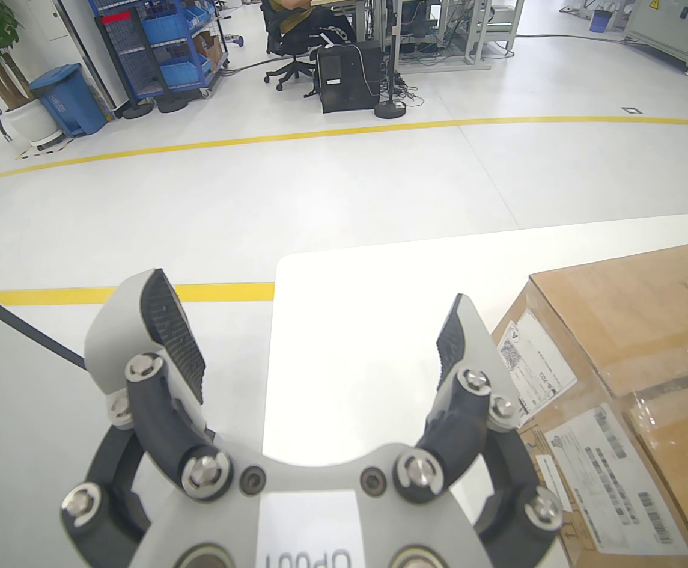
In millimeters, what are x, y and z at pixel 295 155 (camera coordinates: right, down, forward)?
(-337, -895, 1962)

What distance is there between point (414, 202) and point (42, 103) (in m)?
3.163

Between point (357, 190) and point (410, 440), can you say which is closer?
point (410, 440)

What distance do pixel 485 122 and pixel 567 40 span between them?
9.011 ft

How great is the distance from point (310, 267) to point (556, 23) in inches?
225.61

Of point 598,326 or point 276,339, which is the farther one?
point 276,339

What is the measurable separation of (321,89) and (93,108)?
2091 mm

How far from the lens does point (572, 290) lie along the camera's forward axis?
262 millimetres

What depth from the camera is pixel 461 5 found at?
299.9cm

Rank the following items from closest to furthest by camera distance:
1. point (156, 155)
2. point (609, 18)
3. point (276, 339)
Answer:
point (276, 339)
point (156, 155)
point (609, 18)

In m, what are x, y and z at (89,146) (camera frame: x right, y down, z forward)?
(-2.212, -1.199, 2.207)

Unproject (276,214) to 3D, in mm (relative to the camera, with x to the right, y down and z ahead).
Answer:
(-371, -385, 1561)

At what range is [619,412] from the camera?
20.0 centimetres

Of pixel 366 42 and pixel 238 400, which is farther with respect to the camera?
pixel 366 42

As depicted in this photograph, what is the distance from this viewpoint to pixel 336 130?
217.0 cm

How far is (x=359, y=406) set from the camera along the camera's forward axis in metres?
0.361

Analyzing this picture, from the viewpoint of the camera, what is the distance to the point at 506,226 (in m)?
1.433

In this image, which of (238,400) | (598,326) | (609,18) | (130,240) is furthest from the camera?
(609,18)

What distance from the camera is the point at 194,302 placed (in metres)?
1.186

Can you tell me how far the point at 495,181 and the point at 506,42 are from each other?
2634 millimetres

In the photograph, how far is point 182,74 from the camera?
2.531 m

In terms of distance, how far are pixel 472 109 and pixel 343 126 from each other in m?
1.041

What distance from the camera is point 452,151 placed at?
189.7 centimetres
